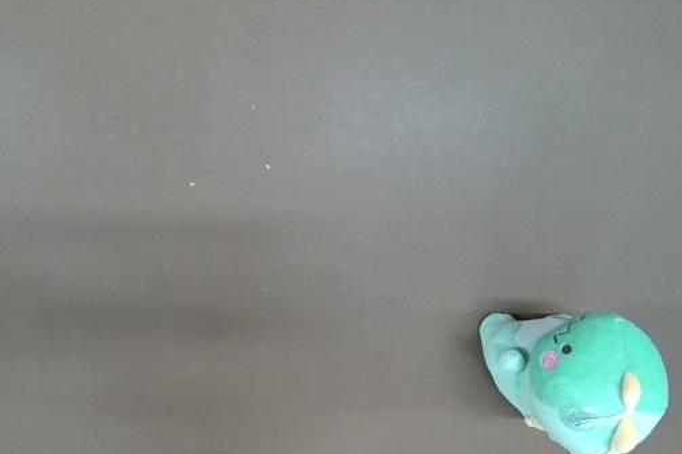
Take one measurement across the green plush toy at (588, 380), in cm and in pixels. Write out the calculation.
Actual size ≈ 18.4 cm
Edge pixels: (495, 313), (654, 427)
Size in pixels = √((654 - 495)² + (427 - 313)²) = 196 px
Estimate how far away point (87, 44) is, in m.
0.534
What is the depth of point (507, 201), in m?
0.548
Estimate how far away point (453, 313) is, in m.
0.577
